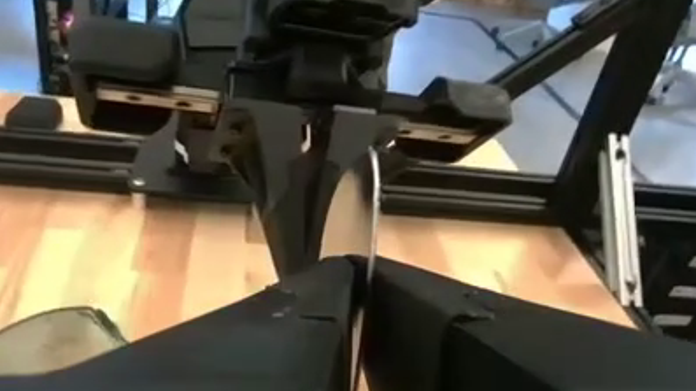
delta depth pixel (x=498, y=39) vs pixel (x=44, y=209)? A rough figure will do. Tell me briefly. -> Behind pixel (x=44, y=209), at a greater camera distance, sits pixel (x=498, y=39), by 3.40 m.
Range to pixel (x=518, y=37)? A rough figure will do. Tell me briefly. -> The distance between the lens and pixel (x=518, y=37) is 3.87 m.
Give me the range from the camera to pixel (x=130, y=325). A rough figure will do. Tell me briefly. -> Pixel (x=130, y=325) appears at a camera distance of 0.38 m.
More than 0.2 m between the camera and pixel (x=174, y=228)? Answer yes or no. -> yes
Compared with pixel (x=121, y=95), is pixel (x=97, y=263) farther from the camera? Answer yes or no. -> yes
